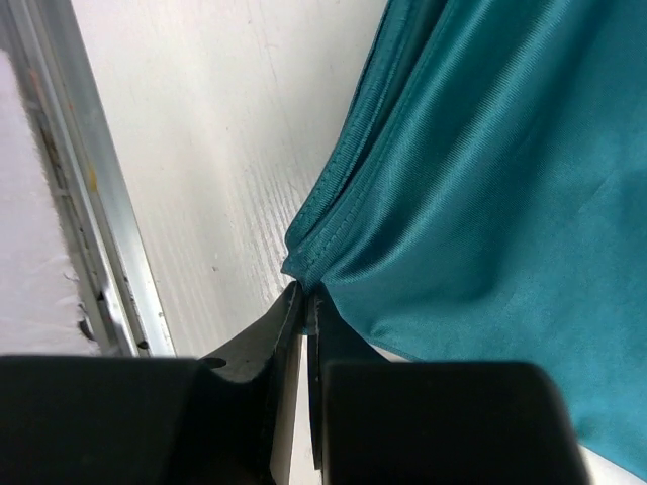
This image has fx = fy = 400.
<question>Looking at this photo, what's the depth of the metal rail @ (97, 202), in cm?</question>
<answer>The camera is 21.9 cm from the metal rail @ (97, 202).</answer>
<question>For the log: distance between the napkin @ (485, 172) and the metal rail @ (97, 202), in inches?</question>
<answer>Close to 7.9 in.</answer>
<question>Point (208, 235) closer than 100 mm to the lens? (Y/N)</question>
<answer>N.</answer>
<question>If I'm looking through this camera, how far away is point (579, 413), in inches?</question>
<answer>Its depth is about 7.1 in.</answer>
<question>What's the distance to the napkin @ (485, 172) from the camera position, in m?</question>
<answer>Somewhere near 0.164 m.</answer>
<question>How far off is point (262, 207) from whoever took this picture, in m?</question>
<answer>0.201 m or so.</answer>
